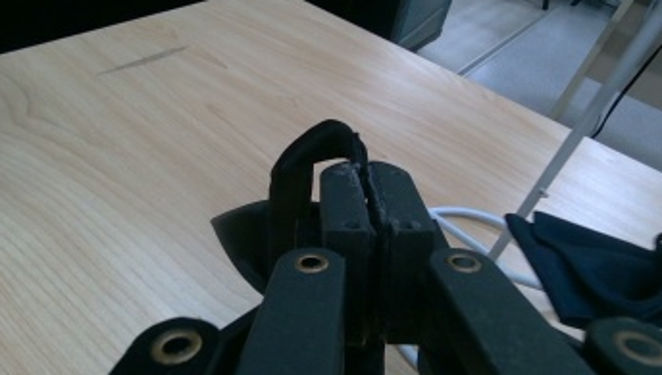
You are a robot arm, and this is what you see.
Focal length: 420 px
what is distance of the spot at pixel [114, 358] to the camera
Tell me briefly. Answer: Depth: 19 cm.
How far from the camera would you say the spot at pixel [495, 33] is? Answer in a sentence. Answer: It's about 228 cm away.
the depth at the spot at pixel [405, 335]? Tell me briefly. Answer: Maybe 8 cm.
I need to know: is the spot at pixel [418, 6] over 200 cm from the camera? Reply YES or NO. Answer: NO
